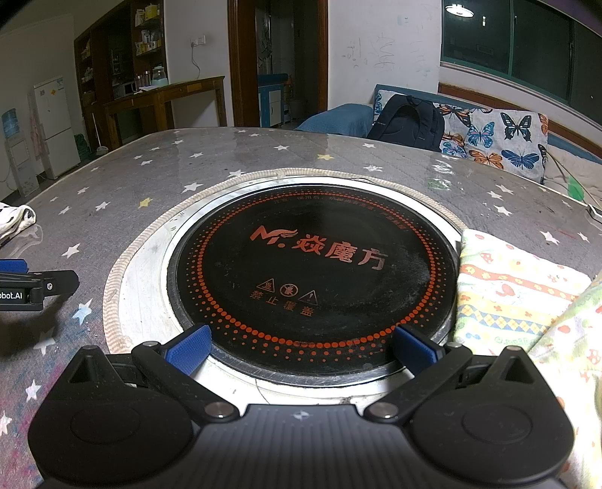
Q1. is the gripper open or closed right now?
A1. Open

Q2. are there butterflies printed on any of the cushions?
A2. Yes, on the white ones

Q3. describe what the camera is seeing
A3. An open gripper faces a round black cooktop set in a table with a star-patterned cover, with patterned cloth to the right and a sofa with cushions behind.

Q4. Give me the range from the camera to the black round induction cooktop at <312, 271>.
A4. 189 mm

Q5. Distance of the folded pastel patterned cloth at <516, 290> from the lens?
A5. 148 mm

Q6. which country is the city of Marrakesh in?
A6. Marrakesh is in Morocco.

